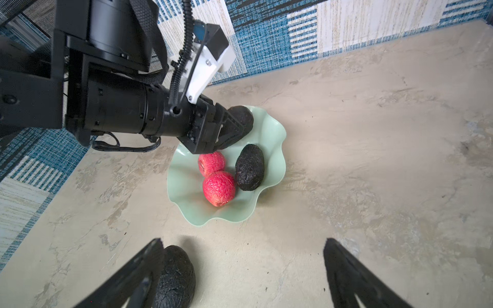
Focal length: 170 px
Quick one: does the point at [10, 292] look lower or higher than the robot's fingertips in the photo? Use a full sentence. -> The point at [10, 292] is lower in the photo.
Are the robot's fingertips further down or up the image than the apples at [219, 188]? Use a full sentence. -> In the image, the robot's fingertips appear further down.
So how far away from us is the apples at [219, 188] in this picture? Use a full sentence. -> The camera's distance to the apples at [219, 188] comes out to 28.5 cm.
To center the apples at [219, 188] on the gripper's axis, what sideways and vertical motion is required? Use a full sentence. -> In the tool frame, pointing the fingers straight at the apples at [219, 188] calls for a shift of 3.8 cm left and 9.1 cm down.
